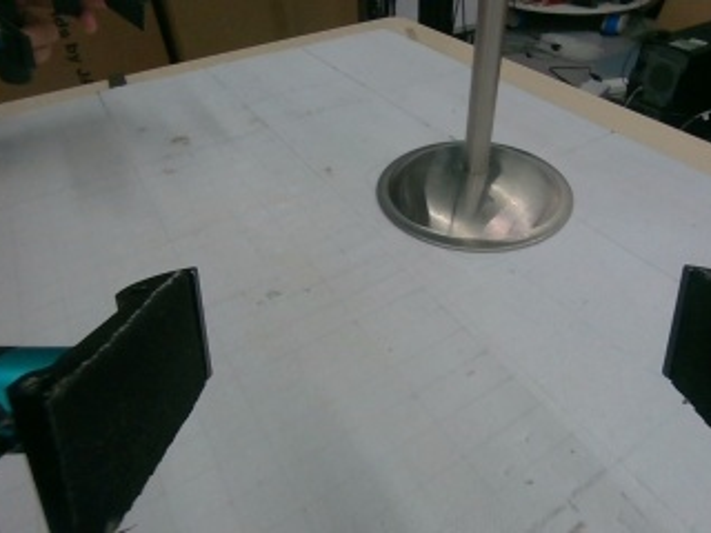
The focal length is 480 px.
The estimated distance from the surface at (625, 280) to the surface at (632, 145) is 18 centimetres.
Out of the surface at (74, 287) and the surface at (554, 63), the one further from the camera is the surface at (554, 63).
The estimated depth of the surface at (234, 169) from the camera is 41 centimetres.
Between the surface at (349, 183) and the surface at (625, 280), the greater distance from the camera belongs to the surface at (349, 183).
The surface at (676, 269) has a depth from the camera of 29 centimetres.
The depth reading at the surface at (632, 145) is 40 centimetres.
